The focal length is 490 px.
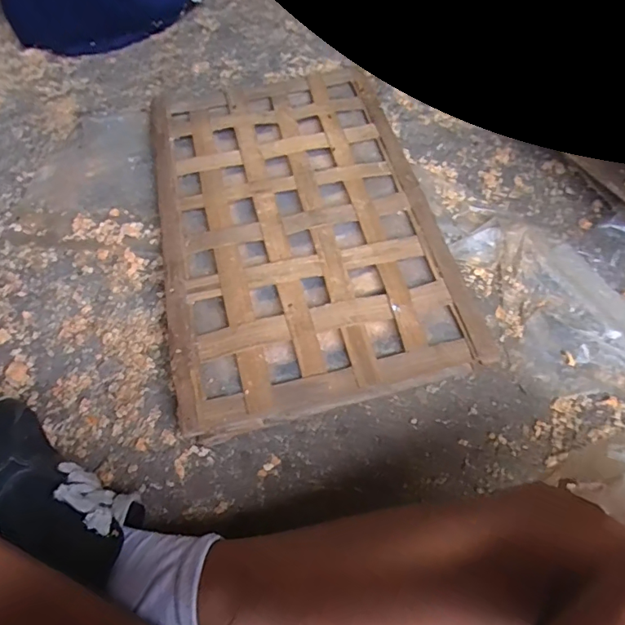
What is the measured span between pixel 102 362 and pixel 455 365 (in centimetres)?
39.8

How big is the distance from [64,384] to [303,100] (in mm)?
532

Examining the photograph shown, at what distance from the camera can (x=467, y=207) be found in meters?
0.65

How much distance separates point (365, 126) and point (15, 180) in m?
0.53

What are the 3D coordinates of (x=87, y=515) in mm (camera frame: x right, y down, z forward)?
(-181, 163, 390)

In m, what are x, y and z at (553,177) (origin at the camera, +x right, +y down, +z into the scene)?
(0.340, -0.190, 0.683)

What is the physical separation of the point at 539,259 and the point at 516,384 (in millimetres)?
166

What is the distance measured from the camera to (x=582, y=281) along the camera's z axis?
0.57 meters

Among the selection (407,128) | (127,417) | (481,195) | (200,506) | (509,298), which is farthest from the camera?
(407,128)

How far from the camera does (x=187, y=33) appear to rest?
95.6 centimetres

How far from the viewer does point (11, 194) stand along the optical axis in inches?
27.83

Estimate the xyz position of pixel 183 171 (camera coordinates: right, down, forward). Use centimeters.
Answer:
(-18.1, -19.8, 68.2)

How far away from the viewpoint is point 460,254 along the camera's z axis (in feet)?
2.02

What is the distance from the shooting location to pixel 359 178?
2.175 feet

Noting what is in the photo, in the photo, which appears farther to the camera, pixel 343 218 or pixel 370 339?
pixel 343 218

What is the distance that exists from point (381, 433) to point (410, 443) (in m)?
0.03

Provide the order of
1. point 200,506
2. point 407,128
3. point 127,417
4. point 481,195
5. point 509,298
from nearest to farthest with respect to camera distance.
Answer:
1. point 200,506
2. point 127,417
3. point 509,298
4. point 481,195
5. point 407,128

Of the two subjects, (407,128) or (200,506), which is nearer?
(200,506)

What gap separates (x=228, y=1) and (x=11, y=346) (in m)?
0.87

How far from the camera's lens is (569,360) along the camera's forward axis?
53.8 centimetres

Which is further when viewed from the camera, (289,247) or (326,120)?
(326,120)

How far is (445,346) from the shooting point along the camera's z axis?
53.0 centimetres

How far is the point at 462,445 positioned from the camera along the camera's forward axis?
19.33 inches
